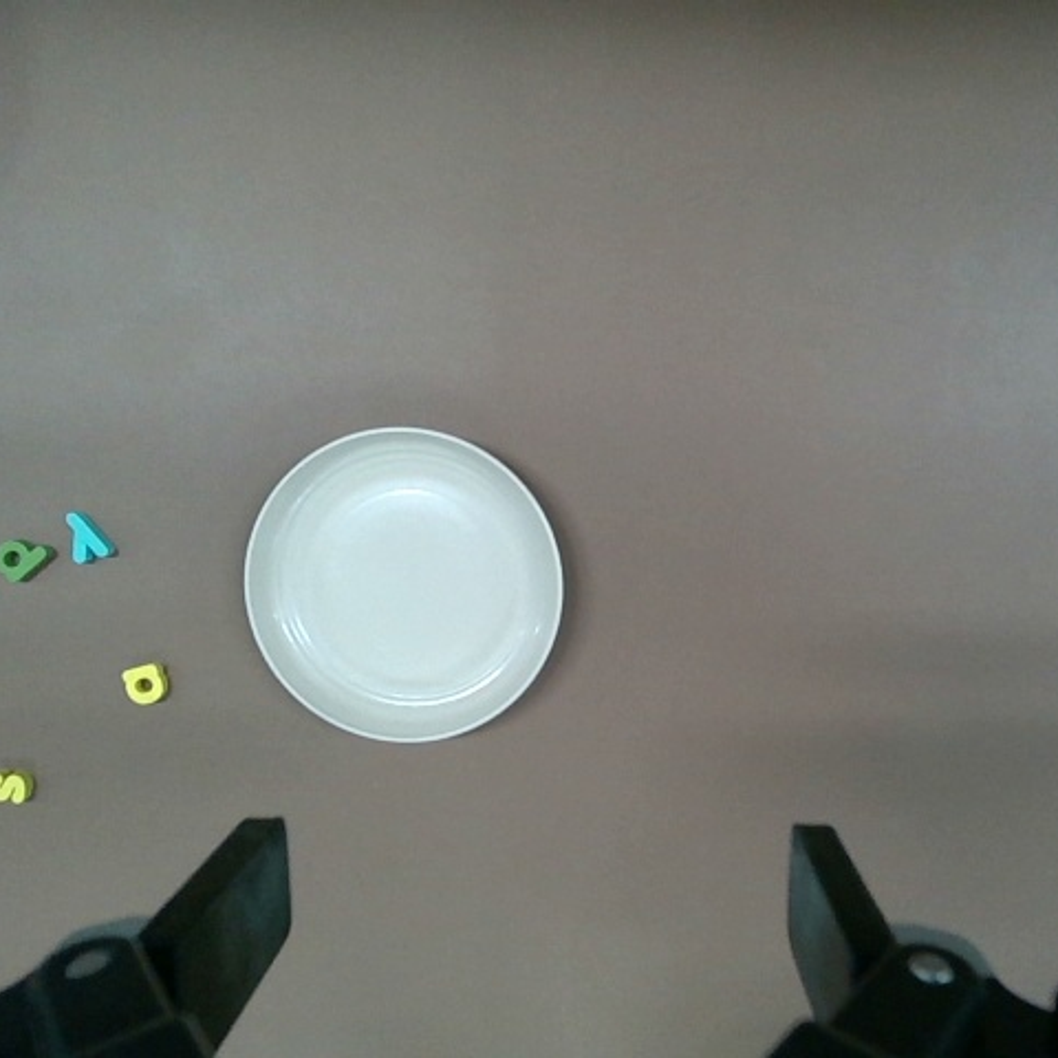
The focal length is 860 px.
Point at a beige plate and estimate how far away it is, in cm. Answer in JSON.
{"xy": [404, 585], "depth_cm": 54.9}
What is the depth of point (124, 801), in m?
0.573
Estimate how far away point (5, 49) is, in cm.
52.0
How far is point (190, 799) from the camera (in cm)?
57.2
